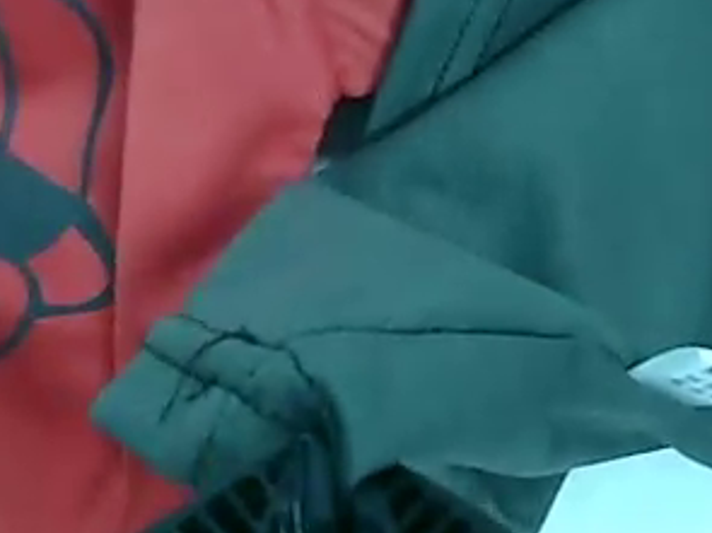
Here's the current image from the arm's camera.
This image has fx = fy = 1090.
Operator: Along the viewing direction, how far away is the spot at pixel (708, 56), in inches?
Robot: About 7 inches.
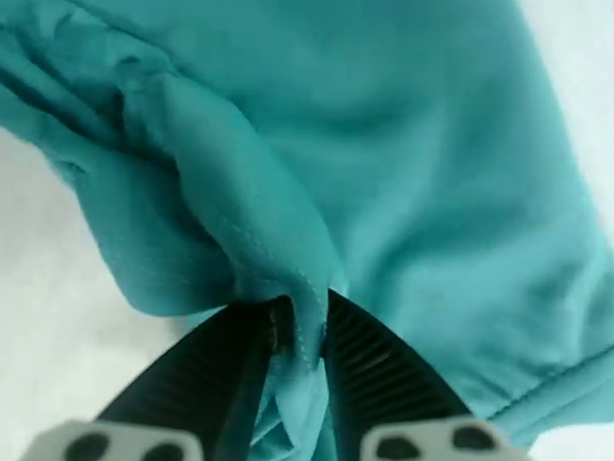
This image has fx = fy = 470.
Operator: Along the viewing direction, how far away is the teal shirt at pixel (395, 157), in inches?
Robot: About 5 inches.
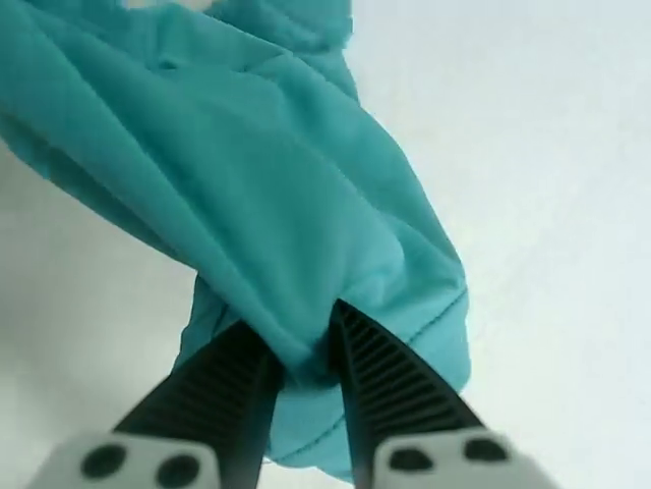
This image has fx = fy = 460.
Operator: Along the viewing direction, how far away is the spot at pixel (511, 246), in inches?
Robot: About 10 inches.
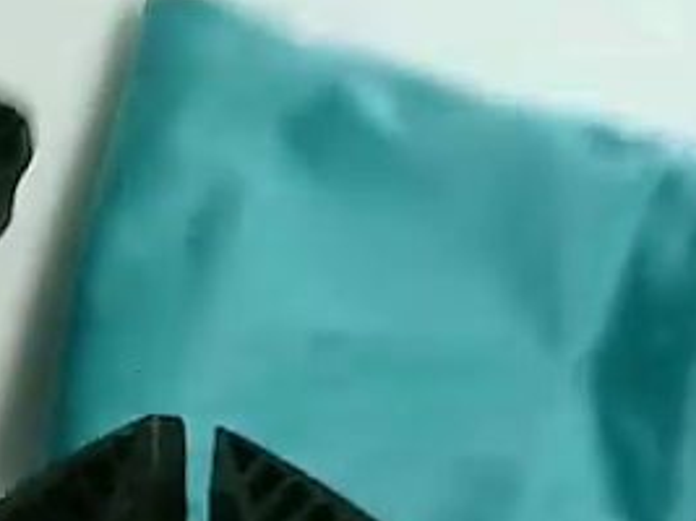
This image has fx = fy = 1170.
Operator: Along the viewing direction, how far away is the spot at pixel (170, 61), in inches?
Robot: About 10 inches.
